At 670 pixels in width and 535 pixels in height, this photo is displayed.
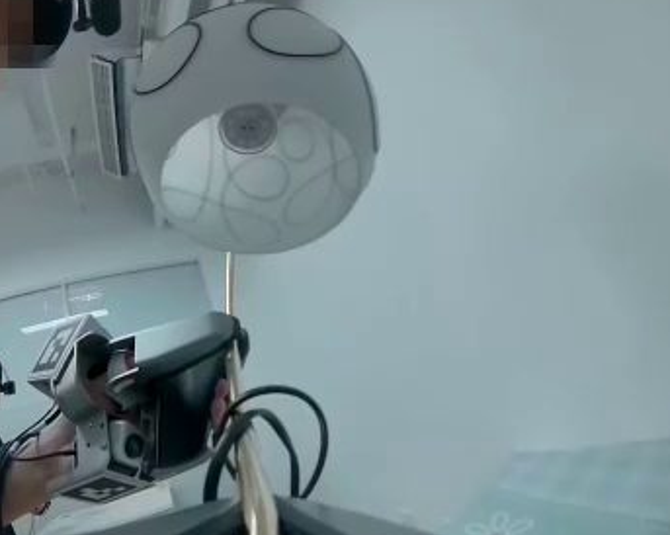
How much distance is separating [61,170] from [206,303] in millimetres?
1989

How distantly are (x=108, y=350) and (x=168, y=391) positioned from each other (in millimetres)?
63

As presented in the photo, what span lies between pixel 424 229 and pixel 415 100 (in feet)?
1.385

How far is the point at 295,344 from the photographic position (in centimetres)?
173.4

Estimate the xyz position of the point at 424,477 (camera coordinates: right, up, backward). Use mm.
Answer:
(396, -789, -981)

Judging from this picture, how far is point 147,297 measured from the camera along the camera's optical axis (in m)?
2.132

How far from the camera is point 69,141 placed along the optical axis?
6.266 ft

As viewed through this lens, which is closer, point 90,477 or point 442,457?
point 90,477

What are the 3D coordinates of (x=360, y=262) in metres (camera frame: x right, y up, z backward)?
(0.105, 0.021, -1.258)

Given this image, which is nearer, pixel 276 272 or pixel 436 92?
pixel 436 92

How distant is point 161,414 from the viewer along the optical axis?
0.561 feet

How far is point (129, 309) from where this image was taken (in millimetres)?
2016

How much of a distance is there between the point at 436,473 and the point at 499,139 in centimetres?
110.2

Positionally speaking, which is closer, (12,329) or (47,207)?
(12,329)

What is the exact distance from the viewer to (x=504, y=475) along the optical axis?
63.7 cm

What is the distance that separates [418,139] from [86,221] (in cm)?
267.0

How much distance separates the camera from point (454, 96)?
2.824 feet

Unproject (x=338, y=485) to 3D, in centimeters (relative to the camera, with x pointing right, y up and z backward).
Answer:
(8.0, -123.9, -142.8)

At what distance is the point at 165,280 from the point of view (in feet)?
7.469

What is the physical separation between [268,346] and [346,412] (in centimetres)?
91.8

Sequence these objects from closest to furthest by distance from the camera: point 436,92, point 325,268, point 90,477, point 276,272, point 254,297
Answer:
1. point 90,477
2. point 436,92
3. point 325,268
4. point 276,272
5. point 254,297

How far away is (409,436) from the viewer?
3.456 ft

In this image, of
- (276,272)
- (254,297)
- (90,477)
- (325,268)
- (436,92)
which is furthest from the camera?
(254,297)
